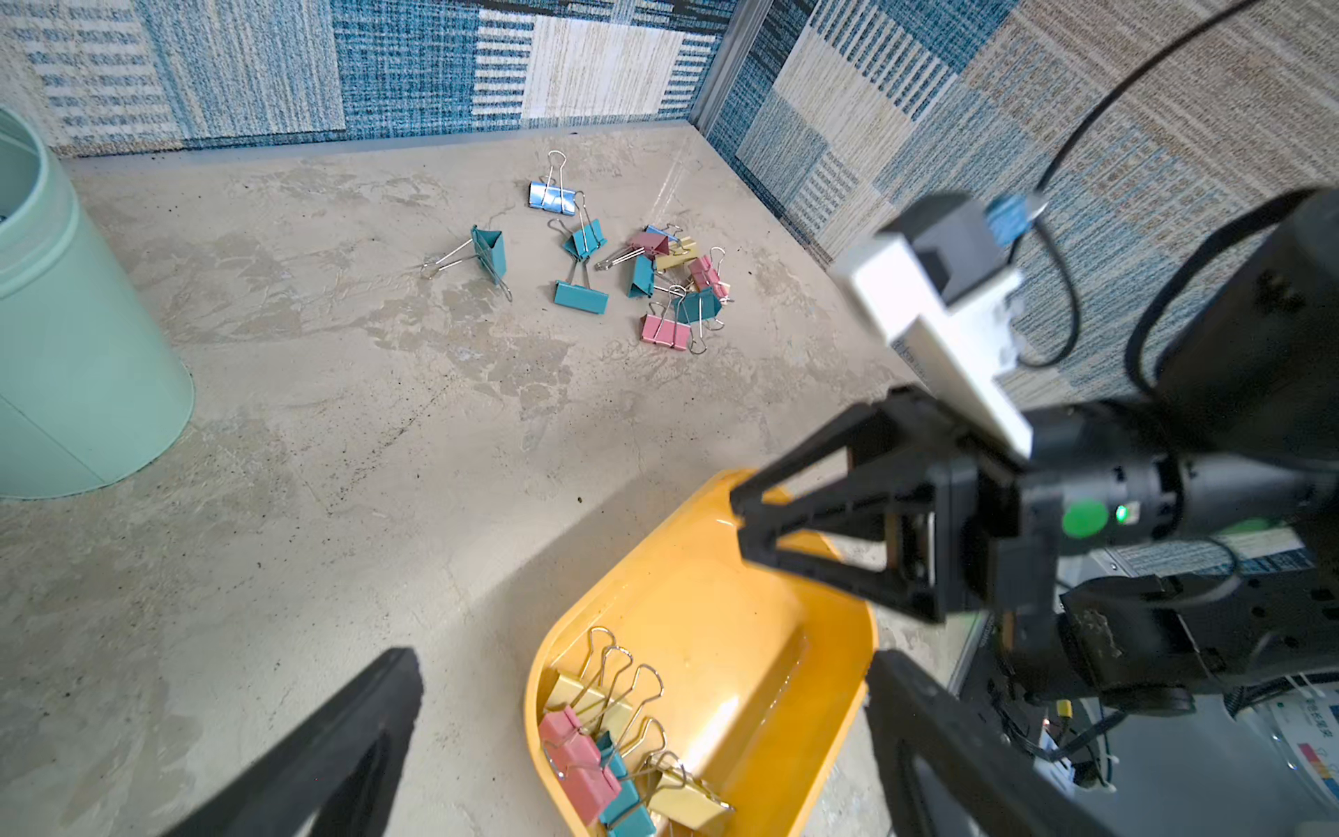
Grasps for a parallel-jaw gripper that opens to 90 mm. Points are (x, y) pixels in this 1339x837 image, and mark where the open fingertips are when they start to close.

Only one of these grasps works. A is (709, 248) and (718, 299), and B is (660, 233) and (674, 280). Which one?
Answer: B

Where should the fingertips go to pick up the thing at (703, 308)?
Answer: [[681, 289], [719, 320]]

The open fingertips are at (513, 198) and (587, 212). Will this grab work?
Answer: Yes

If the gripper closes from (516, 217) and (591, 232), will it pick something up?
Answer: No

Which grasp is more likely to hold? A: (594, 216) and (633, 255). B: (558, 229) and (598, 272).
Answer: B

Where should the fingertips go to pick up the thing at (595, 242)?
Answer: [[570, 230], [603, 263]]

